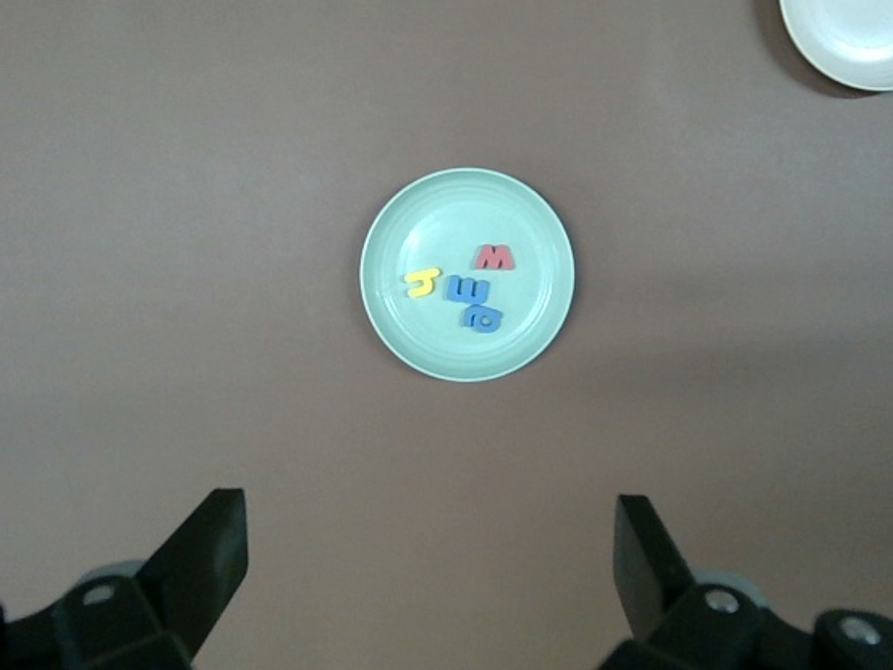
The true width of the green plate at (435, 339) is 0.201 m.
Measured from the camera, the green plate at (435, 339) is 0.610 m away.
